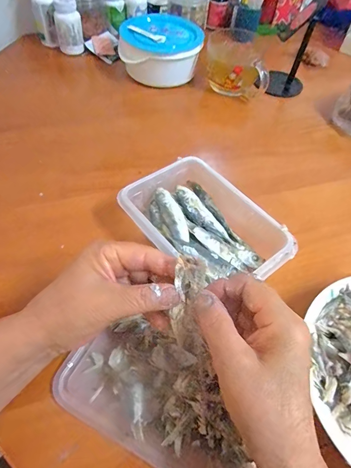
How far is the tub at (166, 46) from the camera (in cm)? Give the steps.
Edge pixels: (118, 45), (203, 45)
Actual span ≈ 16.3 cm
Span in the image = 203 - 118 = 85 px
Focal length ≈ 310 px
Depth = focal length · actual span / span in the image = 310 · 16.3 / 85 = 59.4 cm
